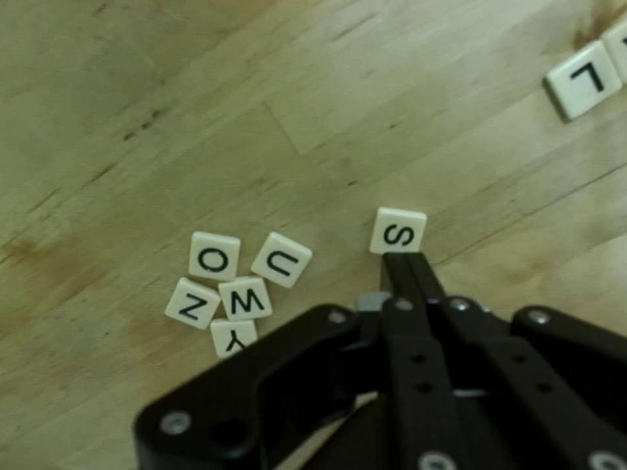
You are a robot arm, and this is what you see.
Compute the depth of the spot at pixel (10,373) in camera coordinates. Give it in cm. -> 22.0 centimetres
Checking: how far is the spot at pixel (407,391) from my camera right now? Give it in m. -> 0.087 metres
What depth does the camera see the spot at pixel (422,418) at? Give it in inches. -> 3.1 inches
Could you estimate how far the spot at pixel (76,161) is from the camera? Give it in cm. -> 17.5 centimetres
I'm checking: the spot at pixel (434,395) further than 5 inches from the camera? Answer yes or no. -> No
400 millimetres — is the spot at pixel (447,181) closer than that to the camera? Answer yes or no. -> Yes
